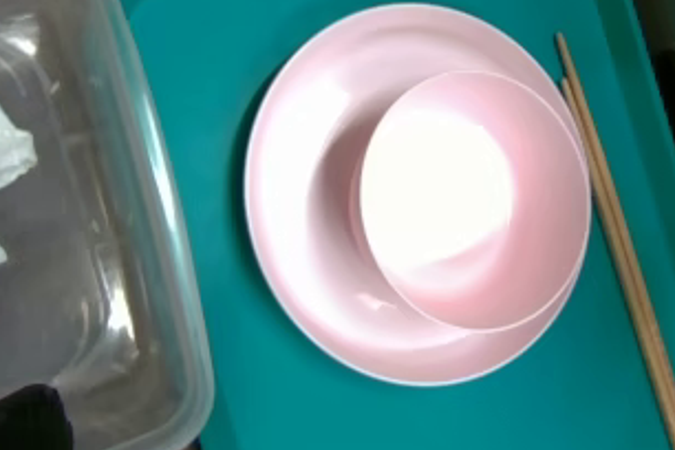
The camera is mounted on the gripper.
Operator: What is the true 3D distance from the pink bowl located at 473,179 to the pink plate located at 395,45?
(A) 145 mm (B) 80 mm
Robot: (B)
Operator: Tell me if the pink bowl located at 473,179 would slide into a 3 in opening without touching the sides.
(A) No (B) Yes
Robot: (A)
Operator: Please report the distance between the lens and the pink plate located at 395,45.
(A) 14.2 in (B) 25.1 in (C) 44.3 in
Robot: (A)
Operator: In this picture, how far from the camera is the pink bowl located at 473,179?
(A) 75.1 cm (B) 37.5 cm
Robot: (B)
